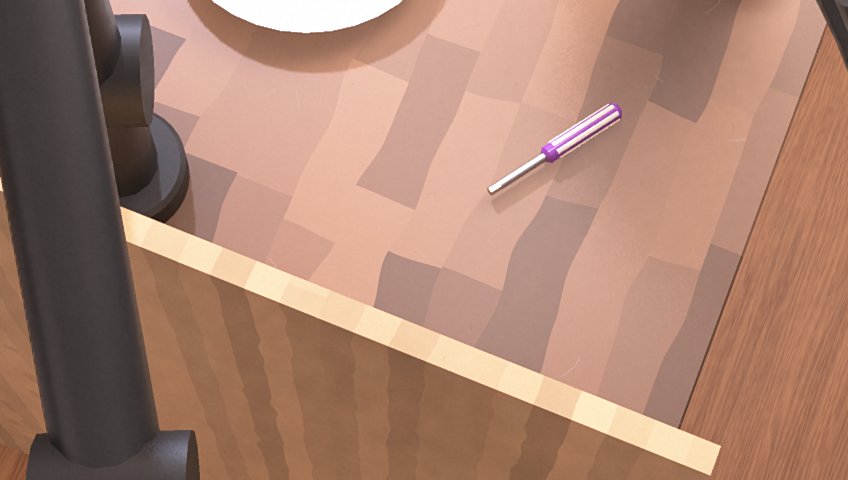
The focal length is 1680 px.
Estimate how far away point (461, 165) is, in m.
1.382
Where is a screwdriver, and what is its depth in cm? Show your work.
Position in the image: (565, 143)
Edges: (488, 192), (619, 108)
Apparent size = √((619 − 488)² + (192 − 108)²) = 156 px
True size ≈ 13.1 cm
Depth = focal length × true size / apparent size = 1680 × 13.1 / 156 = 141.1 cm
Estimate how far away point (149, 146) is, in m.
1.294
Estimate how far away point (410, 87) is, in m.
1.406
